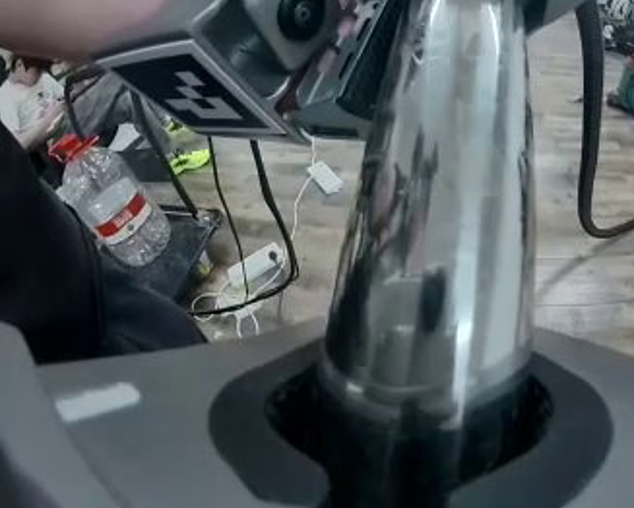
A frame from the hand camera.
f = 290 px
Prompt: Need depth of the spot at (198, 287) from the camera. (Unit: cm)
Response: 127.7 centimeters

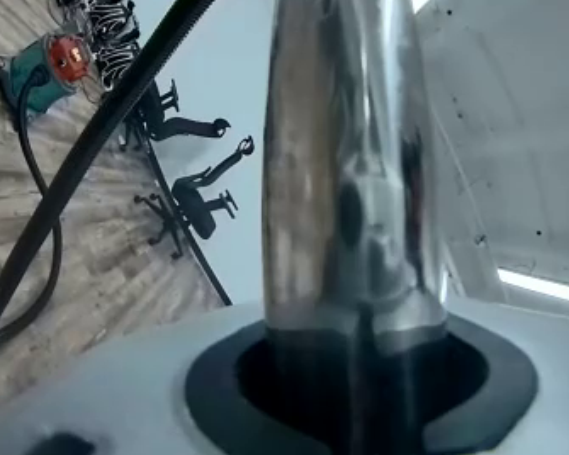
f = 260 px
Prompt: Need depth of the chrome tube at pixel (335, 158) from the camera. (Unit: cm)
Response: 6.6 centimeters

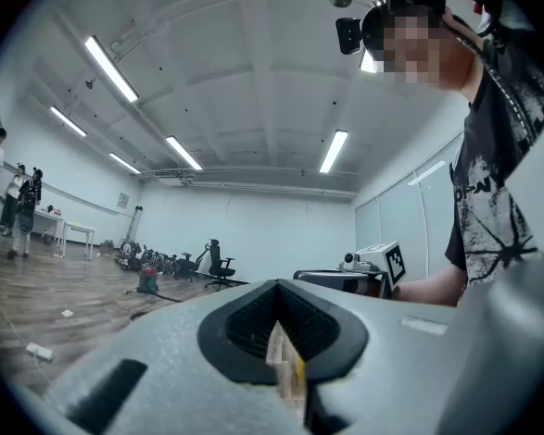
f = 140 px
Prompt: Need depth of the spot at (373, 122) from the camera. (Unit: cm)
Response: 223.1 centimeters

